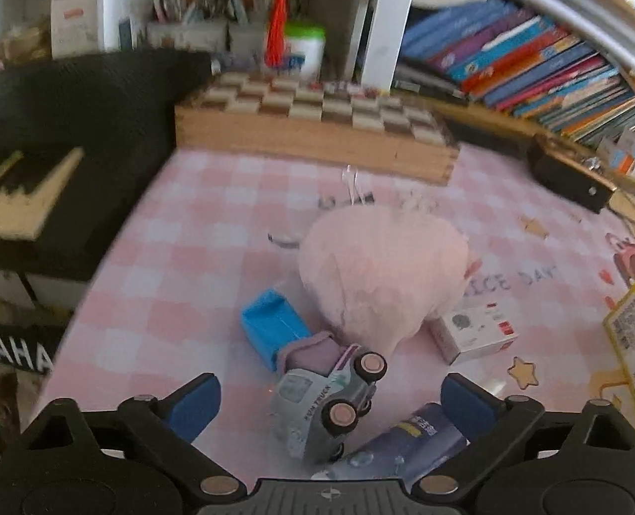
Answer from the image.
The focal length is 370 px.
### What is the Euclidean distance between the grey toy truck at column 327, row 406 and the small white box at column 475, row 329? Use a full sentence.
The straight-line distance between the grey toy truck at column 327, row 406 and the small white box at column 475, row 329 is 4.9 inches.

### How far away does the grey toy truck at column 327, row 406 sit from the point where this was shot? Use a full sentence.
Seen from the camera, the grey toy truck at column 327, row 406 lies at a depth of 5.4 inches.

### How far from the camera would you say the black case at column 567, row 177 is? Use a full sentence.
The depth at the black case at column 567, row 177 is 16.2 inches.

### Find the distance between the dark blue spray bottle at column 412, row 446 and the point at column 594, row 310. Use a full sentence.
Going straight from the dark blue spray bottle at column 412, row 446 to the point at column 594, row 310 covers 10.0 inches.

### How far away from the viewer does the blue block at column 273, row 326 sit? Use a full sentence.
The blue block at column 273, row 326 sits 7.1 inches from the camera.

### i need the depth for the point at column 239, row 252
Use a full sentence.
The depth of the point at column 239, row 252 is 10.2 inches.

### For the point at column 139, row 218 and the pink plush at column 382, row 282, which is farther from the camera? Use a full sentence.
Ranking the point at column 139, row 218 and the pink plush at column 382, row 282 by depth, the farther comes out as the point at column 139, row 218.

